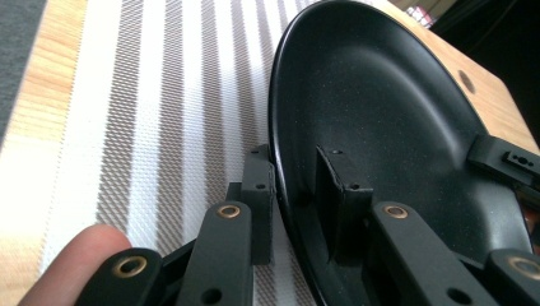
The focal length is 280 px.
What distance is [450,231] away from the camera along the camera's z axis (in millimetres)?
176

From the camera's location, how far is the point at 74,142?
11.2cm

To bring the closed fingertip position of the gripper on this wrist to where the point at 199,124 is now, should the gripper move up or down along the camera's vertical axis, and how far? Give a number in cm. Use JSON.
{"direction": "up", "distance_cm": 2.3}

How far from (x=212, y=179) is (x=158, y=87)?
2.17 inches

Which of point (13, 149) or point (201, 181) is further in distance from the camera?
point (201, 181)

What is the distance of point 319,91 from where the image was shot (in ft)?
0.533

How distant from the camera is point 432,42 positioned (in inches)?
17.61

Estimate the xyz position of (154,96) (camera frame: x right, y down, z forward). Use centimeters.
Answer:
(-5.8, -2.9, 13.9)

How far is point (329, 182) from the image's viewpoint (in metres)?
0.084

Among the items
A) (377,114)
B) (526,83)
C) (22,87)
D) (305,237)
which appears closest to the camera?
(305,237)

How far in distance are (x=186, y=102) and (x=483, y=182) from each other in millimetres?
211

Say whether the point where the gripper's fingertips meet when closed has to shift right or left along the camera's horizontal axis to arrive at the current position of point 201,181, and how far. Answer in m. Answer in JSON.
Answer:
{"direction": "left", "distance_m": 0.043}

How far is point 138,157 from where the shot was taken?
4.88 inches

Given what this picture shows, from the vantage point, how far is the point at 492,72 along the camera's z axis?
127.9 centimetres

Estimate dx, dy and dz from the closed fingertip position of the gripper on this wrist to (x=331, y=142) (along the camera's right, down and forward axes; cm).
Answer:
(2.5, -1.4, 4.2)

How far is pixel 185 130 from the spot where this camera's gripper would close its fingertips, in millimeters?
63

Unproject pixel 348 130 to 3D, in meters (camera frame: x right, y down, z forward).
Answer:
(0.047, -0.014, 0.168)

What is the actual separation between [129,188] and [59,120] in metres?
0.039

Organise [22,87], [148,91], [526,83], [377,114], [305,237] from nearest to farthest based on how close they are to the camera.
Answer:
[305,237]
[22,87]
[148,91]
[377,114]
[526,83]

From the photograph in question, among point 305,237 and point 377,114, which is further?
point 377,114

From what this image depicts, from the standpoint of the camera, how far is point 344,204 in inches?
2.91

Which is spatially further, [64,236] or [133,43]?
[133,43]

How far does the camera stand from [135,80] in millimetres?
137

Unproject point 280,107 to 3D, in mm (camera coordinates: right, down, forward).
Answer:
(4, -16, 98)

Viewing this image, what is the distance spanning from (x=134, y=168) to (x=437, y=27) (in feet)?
5.751

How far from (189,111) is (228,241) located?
0.102 m

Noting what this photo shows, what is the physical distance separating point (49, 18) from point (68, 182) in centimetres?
8.0
